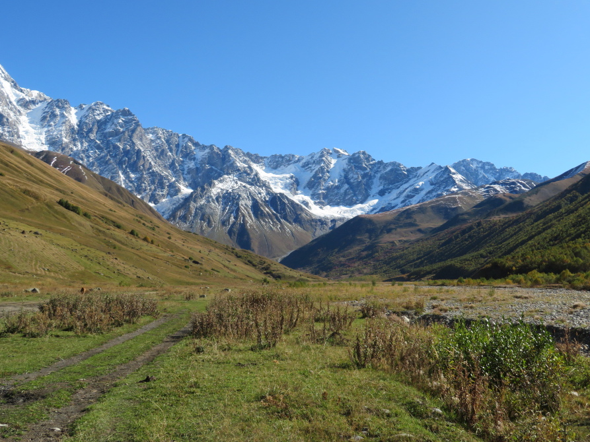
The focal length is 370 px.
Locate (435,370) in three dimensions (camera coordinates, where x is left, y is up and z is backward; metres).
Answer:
(-4.54, -4.84, -11.83)

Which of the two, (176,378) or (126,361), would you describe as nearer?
(176,378)

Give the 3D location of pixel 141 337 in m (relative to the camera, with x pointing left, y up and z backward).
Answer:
(8.72, -6.67, -21.42)

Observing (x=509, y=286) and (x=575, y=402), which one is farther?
(x=509, y=286)

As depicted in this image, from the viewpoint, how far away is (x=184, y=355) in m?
15.7

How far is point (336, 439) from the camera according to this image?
7.60 meters

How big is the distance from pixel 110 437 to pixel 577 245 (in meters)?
81.2

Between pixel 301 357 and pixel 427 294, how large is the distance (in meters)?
34.8

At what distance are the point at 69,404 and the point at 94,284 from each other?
61.2m

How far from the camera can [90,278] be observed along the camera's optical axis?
69.9 m

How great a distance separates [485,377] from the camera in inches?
398

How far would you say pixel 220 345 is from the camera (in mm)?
17248

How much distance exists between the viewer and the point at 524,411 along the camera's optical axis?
313 inches

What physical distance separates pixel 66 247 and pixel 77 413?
78.6 metres

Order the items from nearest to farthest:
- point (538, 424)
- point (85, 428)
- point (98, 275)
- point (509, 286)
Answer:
point (538, 424) → point (85, 428) → point (509, 286) → point (98, 275)

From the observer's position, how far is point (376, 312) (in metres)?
26.3

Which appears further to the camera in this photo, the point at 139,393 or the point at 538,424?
the point at 139,393

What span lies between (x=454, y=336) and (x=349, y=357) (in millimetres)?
3991

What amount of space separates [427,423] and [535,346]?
17.2 feet

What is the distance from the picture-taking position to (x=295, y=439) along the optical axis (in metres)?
7.64

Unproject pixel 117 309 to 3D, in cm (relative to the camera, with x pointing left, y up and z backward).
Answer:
(1201, -599, -2546)

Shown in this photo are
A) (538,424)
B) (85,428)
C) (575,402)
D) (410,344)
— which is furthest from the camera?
(410,344)

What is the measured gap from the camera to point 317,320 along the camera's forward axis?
25998 mm
